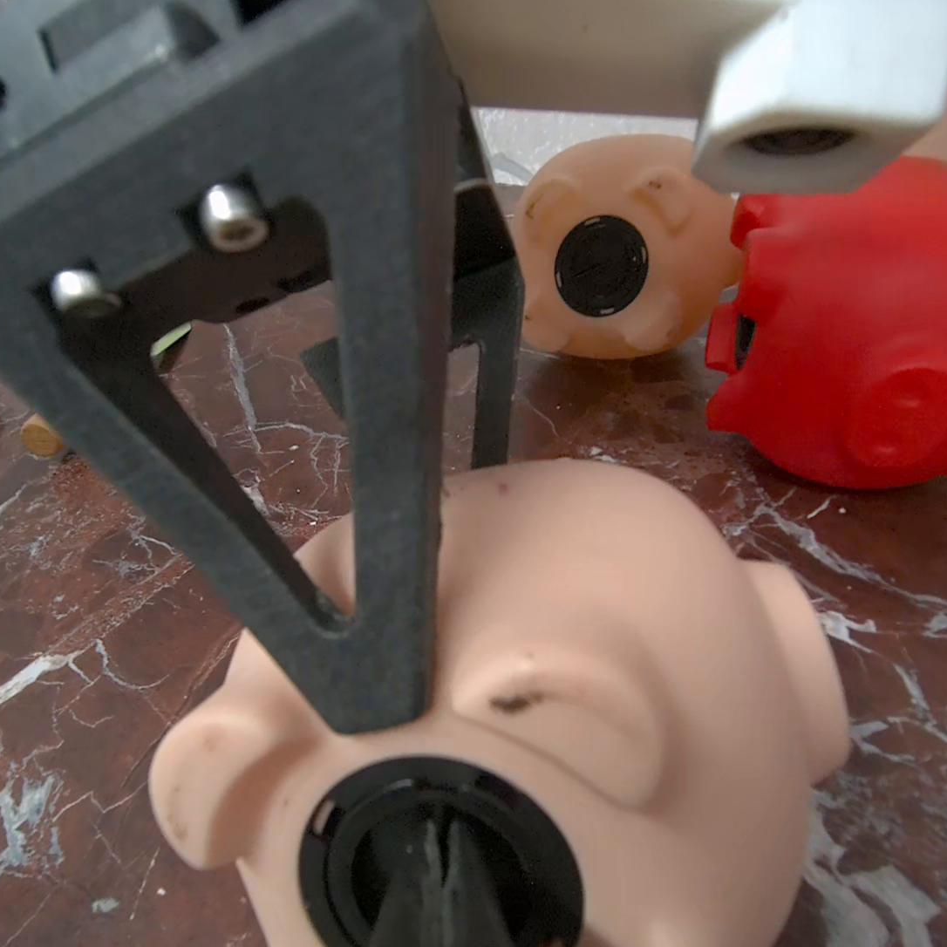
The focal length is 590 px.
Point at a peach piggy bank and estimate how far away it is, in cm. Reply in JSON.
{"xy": [637, 672], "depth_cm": 7.6}
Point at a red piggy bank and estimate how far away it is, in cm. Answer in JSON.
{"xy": [898, 335], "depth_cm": 18.0}
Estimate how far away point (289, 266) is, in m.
0.07
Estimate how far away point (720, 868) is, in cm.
8.5
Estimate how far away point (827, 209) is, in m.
0.20
